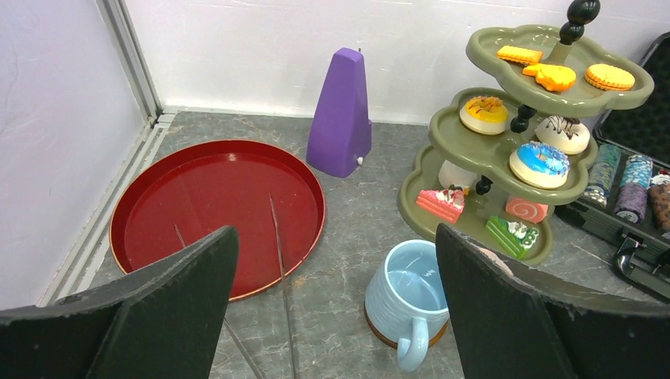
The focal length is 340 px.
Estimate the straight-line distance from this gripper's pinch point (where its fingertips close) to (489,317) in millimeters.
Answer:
71

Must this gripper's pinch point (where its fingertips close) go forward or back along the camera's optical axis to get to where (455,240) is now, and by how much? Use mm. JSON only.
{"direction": "back", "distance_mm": 25}

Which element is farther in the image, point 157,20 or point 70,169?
point 157,20

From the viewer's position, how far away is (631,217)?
52.0cm

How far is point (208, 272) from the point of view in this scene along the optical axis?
0.115 metres

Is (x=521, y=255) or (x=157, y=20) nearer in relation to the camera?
(x=521, y=255)

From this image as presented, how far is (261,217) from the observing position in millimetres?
527

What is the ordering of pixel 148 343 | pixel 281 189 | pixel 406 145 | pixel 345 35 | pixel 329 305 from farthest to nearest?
1. pixel 406 145
2. pixel 345 35
3. pixel 281 189
4. pixel 329 305
5. pixel 148 343

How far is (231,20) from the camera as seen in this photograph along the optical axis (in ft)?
1.957

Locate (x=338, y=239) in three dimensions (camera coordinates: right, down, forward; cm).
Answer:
(-0.3, 7.3, 51.2)

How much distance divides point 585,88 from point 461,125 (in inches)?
6.10

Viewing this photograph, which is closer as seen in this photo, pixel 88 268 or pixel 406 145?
pixel 88 268

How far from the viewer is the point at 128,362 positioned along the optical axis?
7.2 cm

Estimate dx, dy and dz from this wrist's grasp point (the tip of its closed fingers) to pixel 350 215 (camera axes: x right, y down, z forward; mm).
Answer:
(18, 20, 396)

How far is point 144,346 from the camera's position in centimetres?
7.8

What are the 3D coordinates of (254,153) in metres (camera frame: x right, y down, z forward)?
(-0.153, -0.066, 0.608)

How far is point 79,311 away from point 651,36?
0.886 metres

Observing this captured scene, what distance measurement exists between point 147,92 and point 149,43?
97 millimetres

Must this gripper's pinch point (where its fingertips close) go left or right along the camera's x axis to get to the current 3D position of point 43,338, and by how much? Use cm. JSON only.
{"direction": "left", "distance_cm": 4.3}

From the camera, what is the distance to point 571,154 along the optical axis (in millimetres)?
462

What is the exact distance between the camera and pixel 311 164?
0.609 meters

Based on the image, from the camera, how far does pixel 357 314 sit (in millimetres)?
437

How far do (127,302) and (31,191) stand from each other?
1.666ft

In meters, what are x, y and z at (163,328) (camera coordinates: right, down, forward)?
(-0.045, 0.035, 0.086)

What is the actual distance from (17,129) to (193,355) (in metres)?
0.481

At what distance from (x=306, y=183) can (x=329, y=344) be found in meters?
0.260

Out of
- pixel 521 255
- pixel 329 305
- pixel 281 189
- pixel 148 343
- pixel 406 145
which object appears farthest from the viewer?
pixel 406 145
